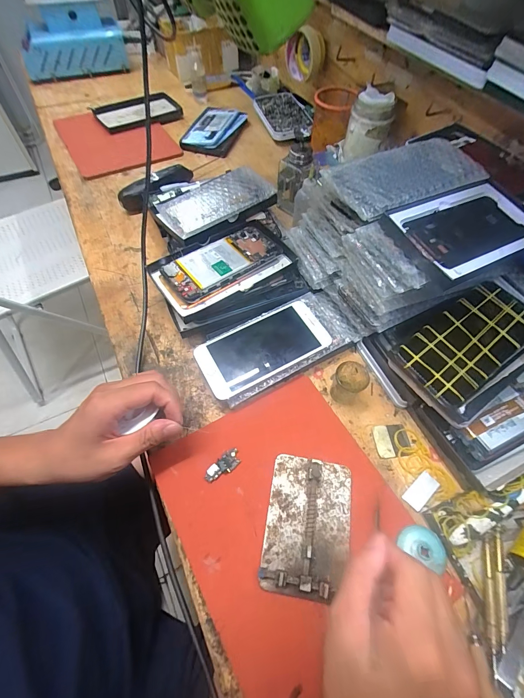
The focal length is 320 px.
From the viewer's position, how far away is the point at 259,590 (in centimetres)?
27.9

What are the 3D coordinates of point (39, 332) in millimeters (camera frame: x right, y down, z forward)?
(-841, -63, 1192)

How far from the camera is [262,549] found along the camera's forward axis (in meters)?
0.293

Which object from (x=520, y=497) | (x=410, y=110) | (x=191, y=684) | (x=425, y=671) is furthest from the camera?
(x=410, y=110)

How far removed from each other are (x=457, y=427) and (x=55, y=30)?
0.987 meters

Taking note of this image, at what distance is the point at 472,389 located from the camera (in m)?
0.309

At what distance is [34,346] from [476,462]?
4.461ft

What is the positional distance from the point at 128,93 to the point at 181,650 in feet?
3.582

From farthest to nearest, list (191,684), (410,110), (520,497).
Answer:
(410,110), (191,684), (520,497)

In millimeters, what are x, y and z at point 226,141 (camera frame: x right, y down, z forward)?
(-72, -420, 637)

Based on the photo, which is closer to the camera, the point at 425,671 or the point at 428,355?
the point at 425,671

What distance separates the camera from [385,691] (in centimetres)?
17.6

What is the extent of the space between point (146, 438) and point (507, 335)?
379 mm

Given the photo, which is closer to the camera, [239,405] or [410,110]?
[239,405]

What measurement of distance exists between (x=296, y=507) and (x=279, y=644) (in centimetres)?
10.4

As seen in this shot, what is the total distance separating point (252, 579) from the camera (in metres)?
0.282

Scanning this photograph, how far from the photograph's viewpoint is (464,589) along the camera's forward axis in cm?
29.0

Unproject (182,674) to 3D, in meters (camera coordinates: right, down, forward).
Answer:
(-0.097, 0.393, 0.381)

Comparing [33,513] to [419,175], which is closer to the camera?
[419,175]

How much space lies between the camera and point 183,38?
0.723 meters

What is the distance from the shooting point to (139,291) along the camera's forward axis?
0.454 metres

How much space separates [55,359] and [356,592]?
1272mm

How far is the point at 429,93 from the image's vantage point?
0.482 m
